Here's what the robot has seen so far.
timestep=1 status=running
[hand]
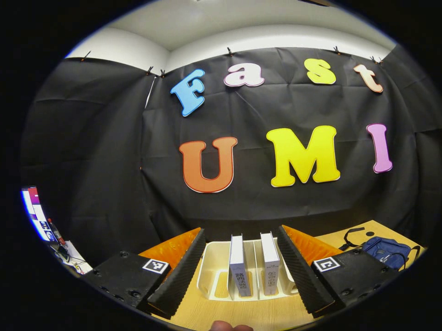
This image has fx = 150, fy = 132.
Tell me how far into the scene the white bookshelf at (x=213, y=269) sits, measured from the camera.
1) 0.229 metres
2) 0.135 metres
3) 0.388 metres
3) 0.388 metres
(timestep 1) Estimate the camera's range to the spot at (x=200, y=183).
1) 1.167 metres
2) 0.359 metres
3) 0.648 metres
3) 0.648 metres
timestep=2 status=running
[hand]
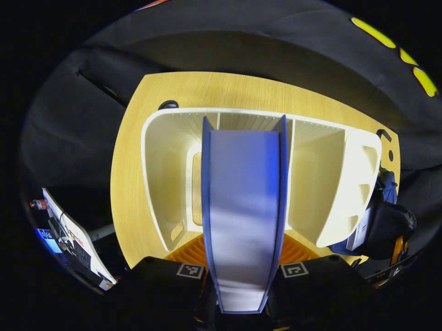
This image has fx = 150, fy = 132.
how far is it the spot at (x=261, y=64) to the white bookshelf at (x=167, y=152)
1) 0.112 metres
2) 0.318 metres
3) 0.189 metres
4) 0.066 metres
2) 0.318 metres
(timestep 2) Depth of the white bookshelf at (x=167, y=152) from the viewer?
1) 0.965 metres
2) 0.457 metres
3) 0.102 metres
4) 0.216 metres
4) 0.216 metres
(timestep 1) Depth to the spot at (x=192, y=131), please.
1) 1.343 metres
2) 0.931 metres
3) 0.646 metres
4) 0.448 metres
3) 0.646 metres
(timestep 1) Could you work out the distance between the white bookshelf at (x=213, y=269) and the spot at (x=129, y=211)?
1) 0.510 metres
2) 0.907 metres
1) 0.510 metres
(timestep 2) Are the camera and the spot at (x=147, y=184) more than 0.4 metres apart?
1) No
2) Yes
1) No
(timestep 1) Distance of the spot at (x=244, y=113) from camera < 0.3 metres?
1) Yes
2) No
2) No
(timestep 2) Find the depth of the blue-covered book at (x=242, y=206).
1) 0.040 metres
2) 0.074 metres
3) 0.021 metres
2) 0.074 metres
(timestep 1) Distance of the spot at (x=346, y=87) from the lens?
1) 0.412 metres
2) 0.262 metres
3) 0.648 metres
1) 0.412 metres
